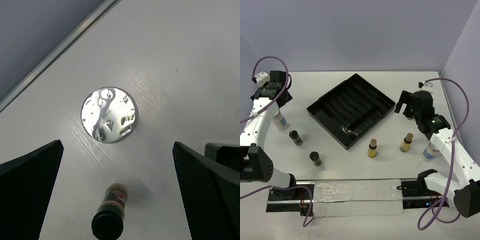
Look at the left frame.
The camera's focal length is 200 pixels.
Question: For the fingertips, which is closer: the short dark bottle @ column 110, row 213 or the silver round tin @ column 109, row 114?
a: the short dark bottle
b: the silver round tin
Answer: b

